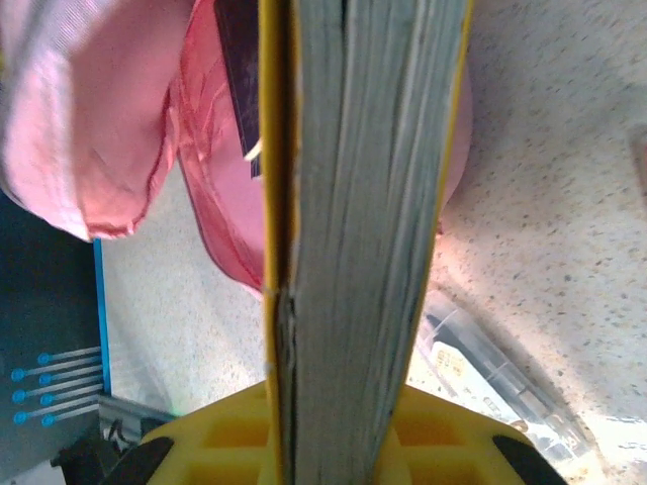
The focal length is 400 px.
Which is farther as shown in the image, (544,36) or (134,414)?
(134,414)

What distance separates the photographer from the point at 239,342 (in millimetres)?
454

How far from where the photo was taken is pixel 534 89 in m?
0.242

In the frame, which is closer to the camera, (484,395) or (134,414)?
(484,395)

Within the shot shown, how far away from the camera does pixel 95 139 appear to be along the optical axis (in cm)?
19.3

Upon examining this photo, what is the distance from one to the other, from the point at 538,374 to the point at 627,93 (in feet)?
0.554

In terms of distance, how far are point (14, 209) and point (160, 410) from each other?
0.471m

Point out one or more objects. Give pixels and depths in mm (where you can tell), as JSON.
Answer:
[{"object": "book", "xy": [354, 202], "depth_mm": 52}, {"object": "pink bag", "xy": [217, 202]}]

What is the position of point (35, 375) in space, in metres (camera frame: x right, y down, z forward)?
(-0.526, 0.234, 0.711)

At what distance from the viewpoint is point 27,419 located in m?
0.693

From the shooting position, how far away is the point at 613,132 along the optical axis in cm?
21.6

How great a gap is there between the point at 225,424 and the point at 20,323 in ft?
2.741

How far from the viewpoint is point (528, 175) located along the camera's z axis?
24.6cm

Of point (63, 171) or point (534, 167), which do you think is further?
point (534, 167)

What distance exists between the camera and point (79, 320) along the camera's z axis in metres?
0.776

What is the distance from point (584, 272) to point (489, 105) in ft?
0.396

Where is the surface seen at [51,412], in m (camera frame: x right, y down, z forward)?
(-0.504, 0.306, 0.719)

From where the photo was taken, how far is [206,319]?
50.1 cm
